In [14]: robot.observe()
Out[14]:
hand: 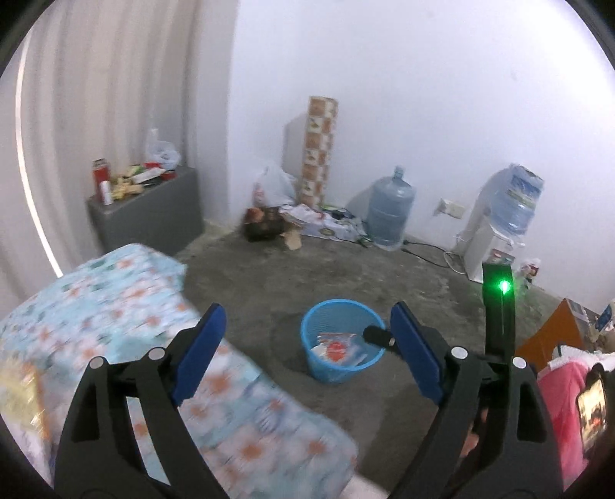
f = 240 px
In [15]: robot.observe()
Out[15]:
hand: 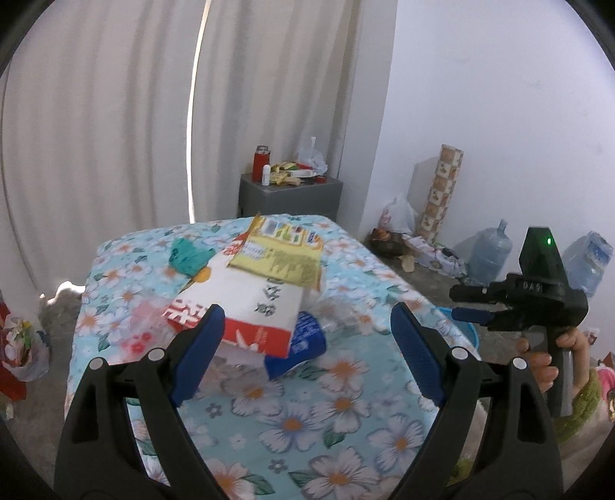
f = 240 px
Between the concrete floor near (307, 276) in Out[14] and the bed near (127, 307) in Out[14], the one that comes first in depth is the bed.
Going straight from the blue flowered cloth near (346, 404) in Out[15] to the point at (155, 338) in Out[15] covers 0.255 m.
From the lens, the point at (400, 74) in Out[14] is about 1.023 m away.
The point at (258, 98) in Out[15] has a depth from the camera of 1.063 m.
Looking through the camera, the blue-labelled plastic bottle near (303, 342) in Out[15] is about 0.237 m away.
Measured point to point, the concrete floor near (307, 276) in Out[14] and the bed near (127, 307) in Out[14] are 0.848 m apart.
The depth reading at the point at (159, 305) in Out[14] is 0.321 m.
